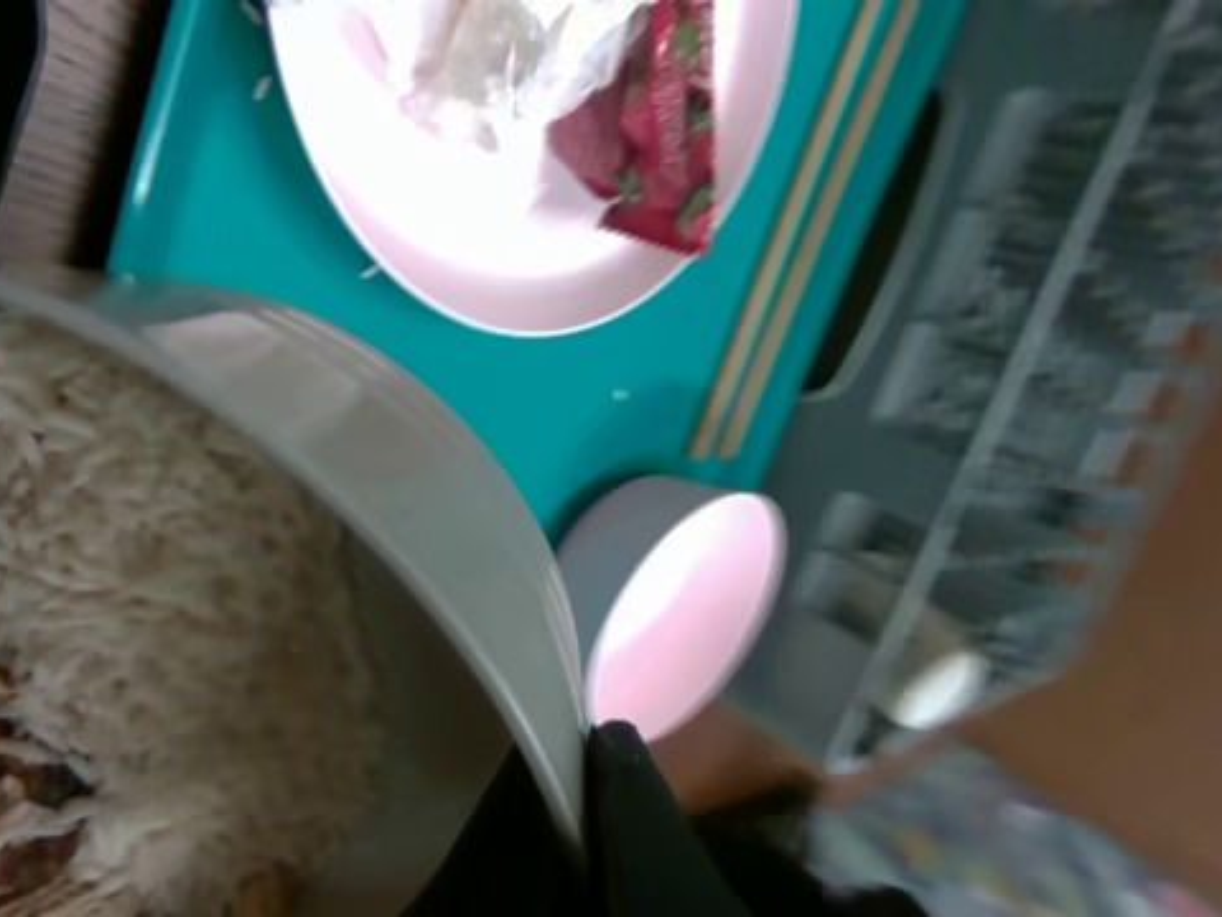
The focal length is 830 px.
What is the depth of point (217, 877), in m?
0.13
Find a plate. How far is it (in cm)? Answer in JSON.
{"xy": [479, 230], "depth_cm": 24.6}
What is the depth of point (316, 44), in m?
0.19
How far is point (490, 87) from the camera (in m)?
0.23
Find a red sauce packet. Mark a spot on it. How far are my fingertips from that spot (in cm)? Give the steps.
Where the fingertips would meet: pixel (572, 754), depth ≈ 9.5 cm
Red sauce packet: pixel (632, 141), depth ≈ 24.1 cm
Forward = object depth - fingertip depth = 24.1 - 9.5 = 14.6 cm
Right of the fingertips ≈ 1.6 cm
Down from the fingertips ≈ -12.7 cm
Total distance = √(forward² + right² + down²) = √(14.6² + 1.6² + (-12.7)²) = 19.4 cm
